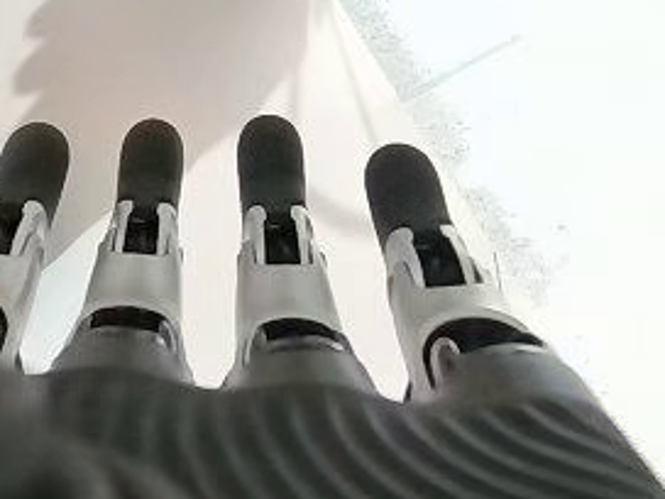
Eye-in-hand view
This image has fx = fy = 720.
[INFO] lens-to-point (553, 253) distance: 61.5 cm
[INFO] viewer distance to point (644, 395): 64.8 cm
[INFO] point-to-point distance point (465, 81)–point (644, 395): 28.2 cm
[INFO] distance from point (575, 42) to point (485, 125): 8.3 cm
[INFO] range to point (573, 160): 58.7 cm
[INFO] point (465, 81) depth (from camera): 57.1 cm
